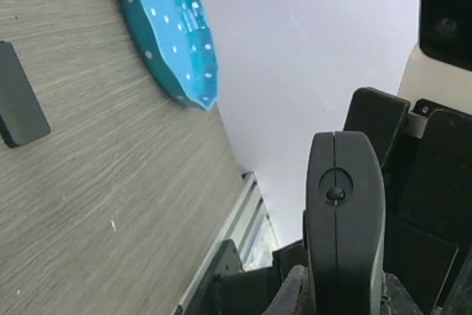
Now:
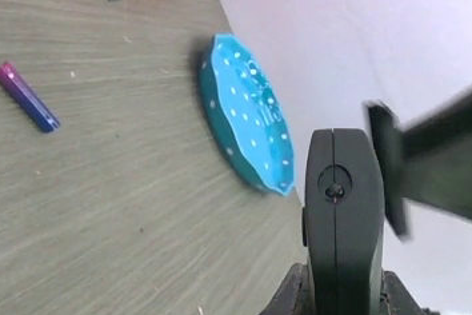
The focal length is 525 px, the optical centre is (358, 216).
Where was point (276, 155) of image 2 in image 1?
[198, 66]
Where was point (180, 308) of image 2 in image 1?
[91, 221]
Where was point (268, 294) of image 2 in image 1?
[186, 213]
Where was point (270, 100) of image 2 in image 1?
[194, 4]
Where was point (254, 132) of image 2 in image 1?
[175, 38]
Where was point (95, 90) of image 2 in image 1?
out of view
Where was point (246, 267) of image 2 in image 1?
[162, 183]
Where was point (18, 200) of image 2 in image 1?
out of view
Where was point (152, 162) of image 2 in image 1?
[59, 55]
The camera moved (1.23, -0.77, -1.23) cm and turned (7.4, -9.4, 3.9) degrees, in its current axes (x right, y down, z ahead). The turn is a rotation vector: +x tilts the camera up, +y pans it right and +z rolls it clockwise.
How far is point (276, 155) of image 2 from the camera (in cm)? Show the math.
In image 1: (198, 66)
Lens distortion: small
With the camera's turn undone = (198, 66) rotated by (-7.4, 9.4, -3.9) degrees = (284, 149)
Parallax in x = 284 - 276 = 8 px, too small to triangulate
Estimated depth ≈ 67.0 cm
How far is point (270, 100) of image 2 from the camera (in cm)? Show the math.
In image 1: (194, 4)
Lens distortion: small
With the camera's turn undone = (194, 4) rotated by (-7.4, 9.4, -3.9) degrees = (279, 93)
Parallax in x = 279 - 270 = 9 px, too small to triangulate
Estimated depth ≈ 68.4 cm
